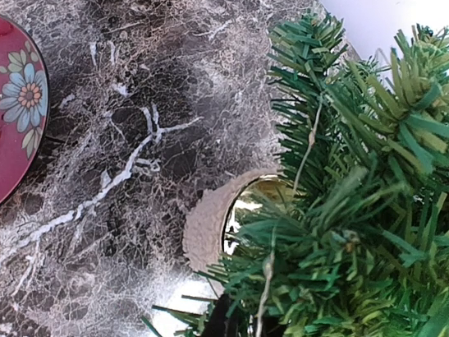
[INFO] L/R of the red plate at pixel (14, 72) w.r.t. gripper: left
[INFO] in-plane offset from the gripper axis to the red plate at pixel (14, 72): left by 16.7 centimetres, then up by 7.8 centimetres
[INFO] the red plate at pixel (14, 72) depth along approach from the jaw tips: 10.2 centimetres
